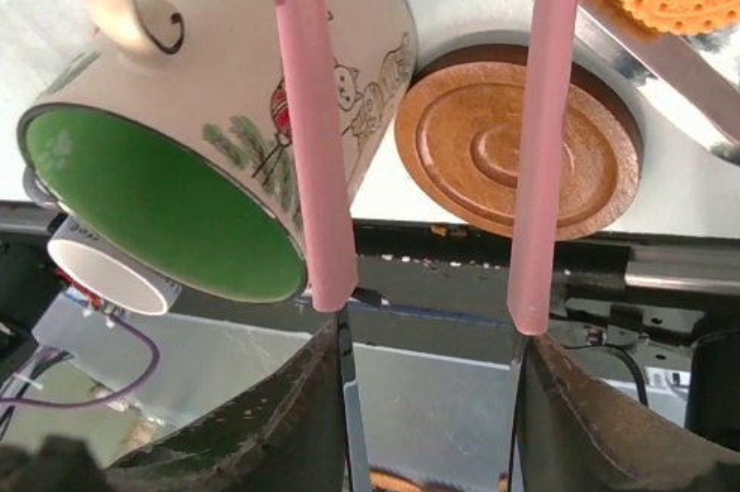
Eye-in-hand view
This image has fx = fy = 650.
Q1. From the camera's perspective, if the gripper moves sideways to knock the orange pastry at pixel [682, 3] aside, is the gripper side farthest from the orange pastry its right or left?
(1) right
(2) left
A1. 2

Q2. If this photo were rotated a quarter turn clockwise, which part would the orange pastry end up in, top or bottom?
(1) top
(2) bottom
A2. 2

